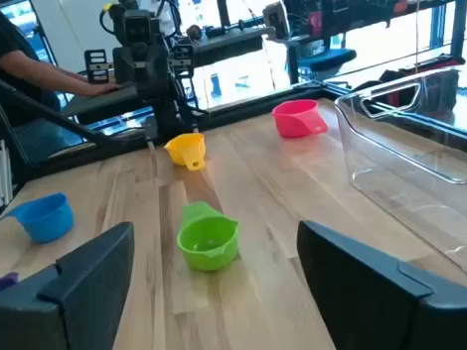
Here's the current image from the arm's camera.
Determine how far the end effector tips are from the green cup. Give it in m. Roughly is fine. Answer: 0.27m
